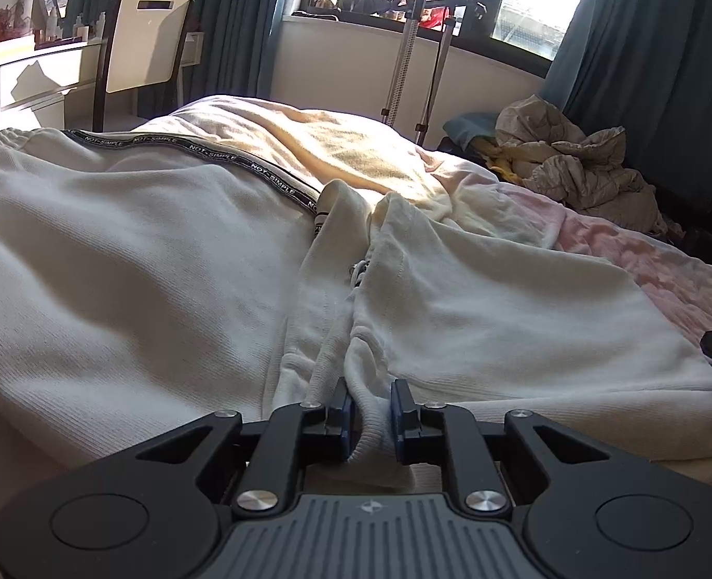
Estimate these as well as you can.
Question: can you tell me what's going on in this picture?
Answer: a black gripper is pinching a cream piece of clothing laid out on a bed, with a chair, curtains and a window in the background.

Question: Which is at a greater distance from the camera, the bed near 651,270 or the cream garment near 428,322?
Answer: the bed

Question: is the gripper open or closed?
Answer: mostly closed, pinching some fabric

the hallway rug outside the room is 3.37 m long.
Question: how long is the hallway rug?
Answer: the hallway rug is 3.37 m long.

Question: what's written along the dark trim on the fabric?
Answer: it has the words "not simple" repeated in white letters.

